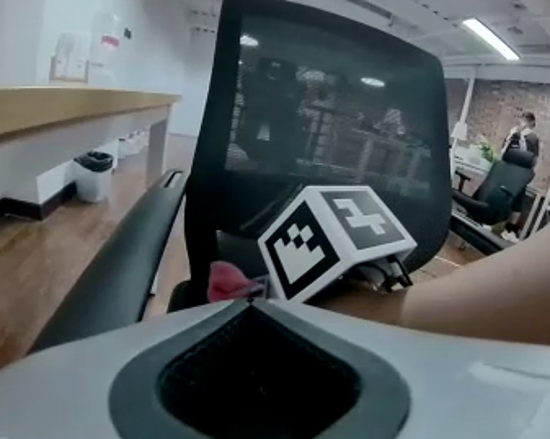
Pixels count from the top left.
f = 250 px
Question: Report the depth value at the spot at pixel column 237, row 123. In cm, please.
Answer: About 33.6 cm

Question: Report the depth value at the spot at pixel column 90, row 180. In cm, please.
Answer: About 127.7 cm

Question: Report the depth value at the armrest at column 111, row 261. In cm, please.
Answer: About 14.0 cm

Question: Report the depth value at the spot at pixel column 234, row 168. In cm, please.
Answer: About 34.1 cm

Question: Report the depth value at the spot at pixel column 36, row 203. In cm, please.
Answer: About 97.2 cm

Question: Report the depth value at the spot at pixel column 245, row 110. In cm, please.
Answer: About 33.9 cm

